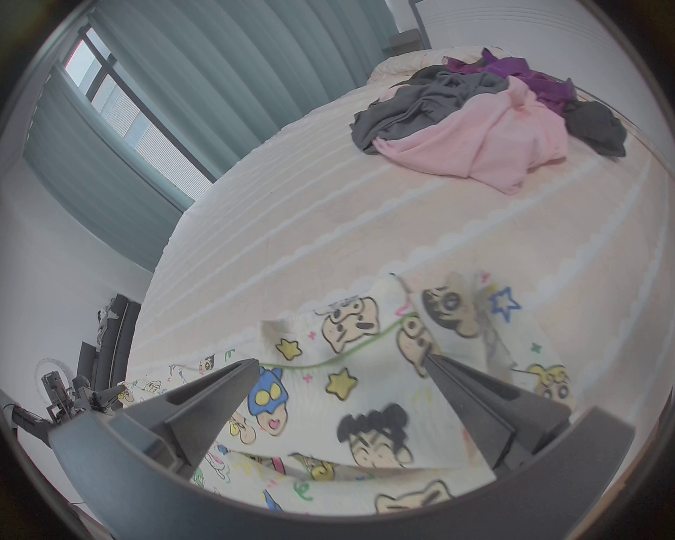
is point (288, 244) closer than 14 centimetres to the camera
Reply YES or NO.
NO

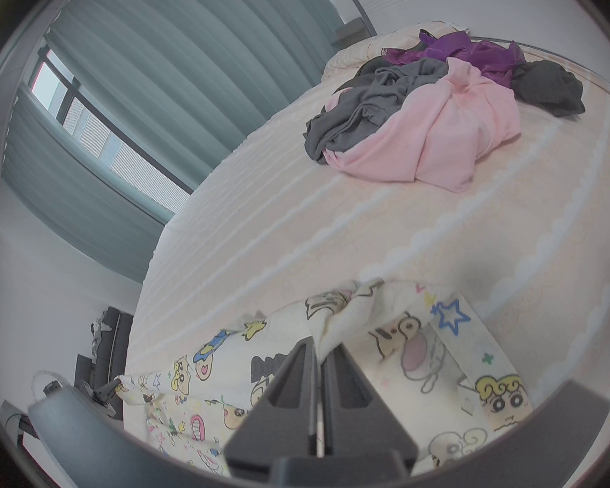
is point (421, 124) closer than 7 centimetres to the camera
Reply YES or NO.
NO

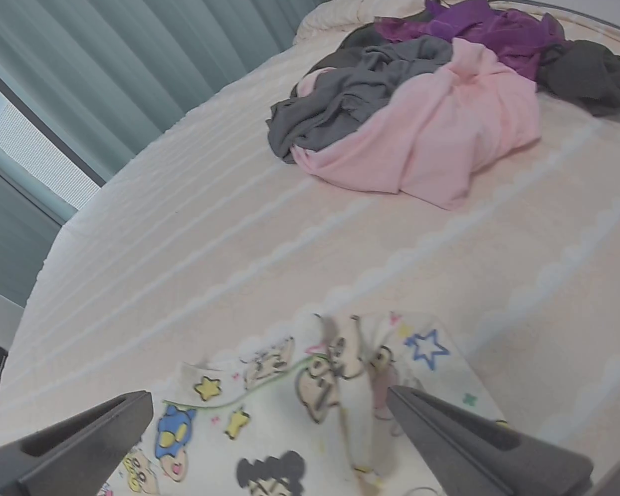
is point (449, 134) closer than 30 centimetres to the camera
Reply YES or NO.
YES

